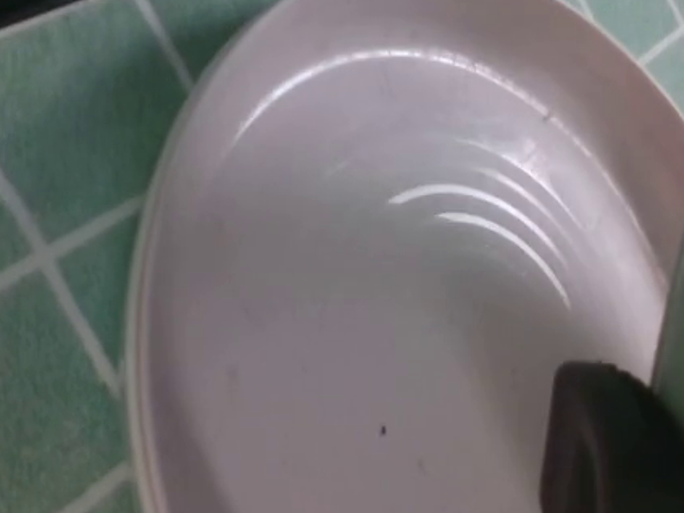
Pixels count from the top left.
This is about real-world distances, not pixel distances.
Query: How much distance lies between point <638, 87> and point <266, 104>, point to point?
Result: roughly 10.9 cm
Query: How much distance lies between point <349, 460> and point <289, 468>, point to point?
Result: roughly 1.5 cm
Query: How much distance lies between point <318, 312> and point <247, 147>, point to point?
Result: roughly 3.6 cm
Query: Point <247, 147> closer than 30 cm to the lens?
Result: yes
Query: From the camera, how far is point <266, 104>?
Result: roughly 20.1 cm
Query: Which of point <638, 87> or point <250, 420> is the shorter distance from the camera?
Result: point <250, 420>
